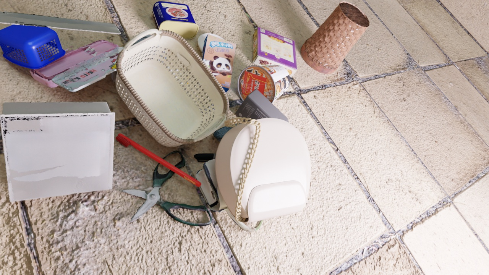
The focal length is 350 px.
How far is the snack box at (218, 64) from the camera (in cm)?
97.9
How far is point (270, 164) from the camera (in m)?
0.684
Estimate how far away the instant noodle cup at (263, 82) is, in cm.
99.6
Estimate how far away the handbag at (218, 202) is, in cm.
77.9
